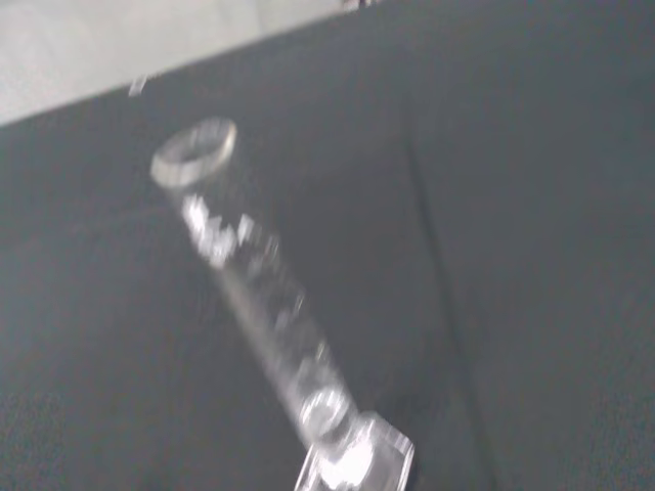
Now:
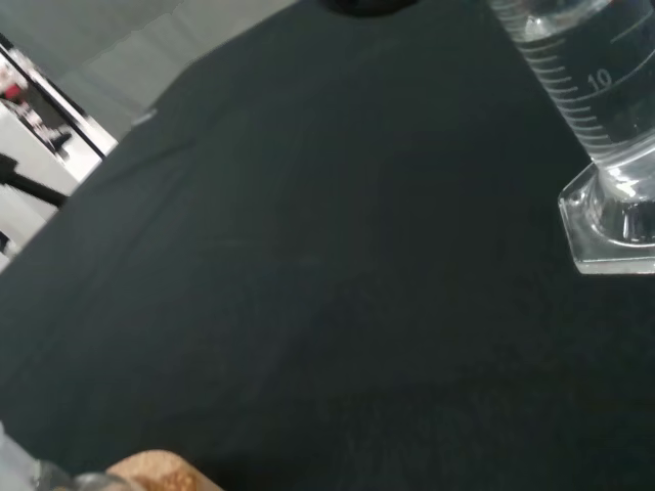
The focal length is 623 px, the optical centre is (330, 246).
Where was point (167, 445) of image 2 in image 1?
out of view
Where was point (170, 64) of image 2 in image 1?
out of view
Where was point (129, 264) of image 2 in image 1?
out of view
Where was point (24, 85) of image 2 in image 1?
out of view
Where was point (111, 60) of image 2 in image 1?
out of view
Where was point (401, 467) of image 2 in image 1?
out of view
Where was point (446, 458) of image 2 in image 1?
out of view
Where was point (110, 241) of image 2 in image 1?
out of view
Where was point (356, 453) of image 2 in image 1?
out of view
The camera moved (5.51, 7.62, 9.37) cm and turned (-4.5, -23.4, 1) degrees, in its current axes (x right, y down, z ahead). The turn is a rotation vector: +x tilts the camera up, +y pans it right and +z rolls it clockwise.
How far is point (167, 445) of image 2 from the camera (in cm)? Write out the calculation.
Match in image 1: out of view, so can't triangulate
Depth by eye ~ 29.1 cm
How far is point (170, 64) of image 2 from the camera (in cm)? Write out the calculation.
Match in image 1: out of view, so can't triangulate
Depth by eye ~ 215.4 cm
